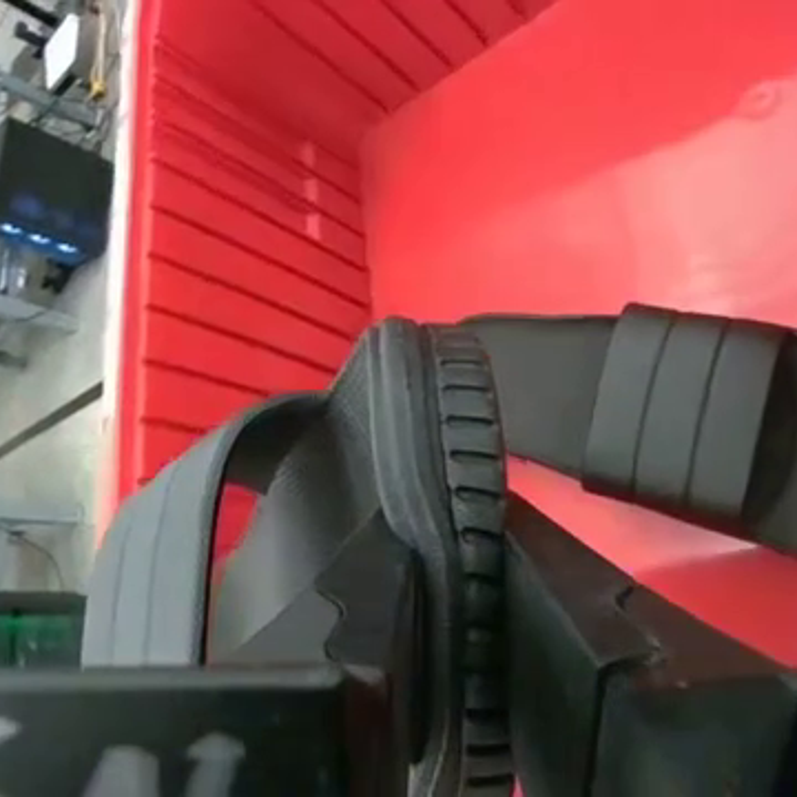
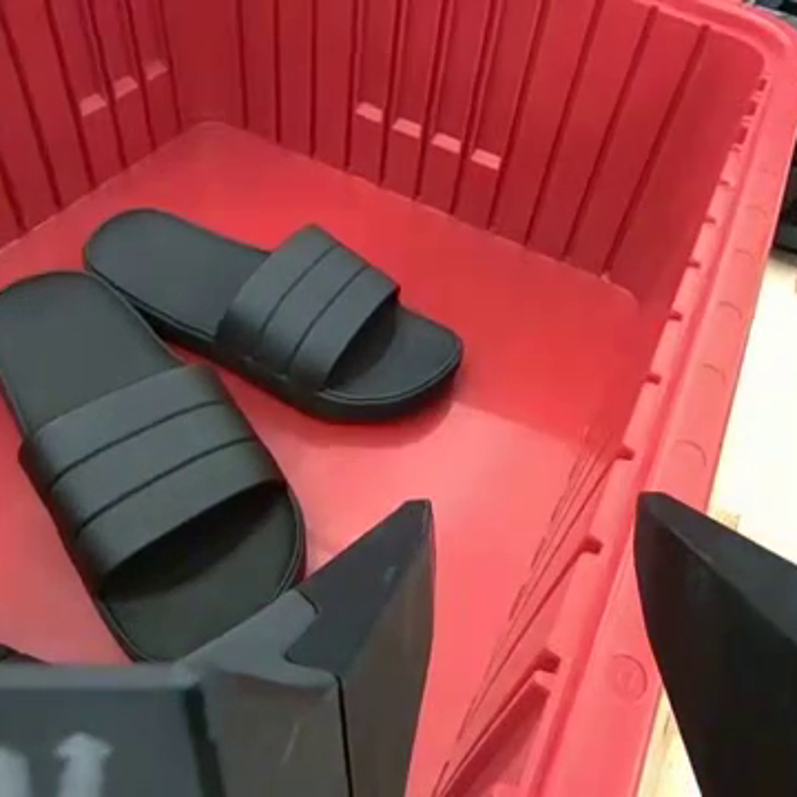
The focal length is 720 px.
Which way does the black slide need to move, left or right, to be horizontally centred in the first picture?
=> Left
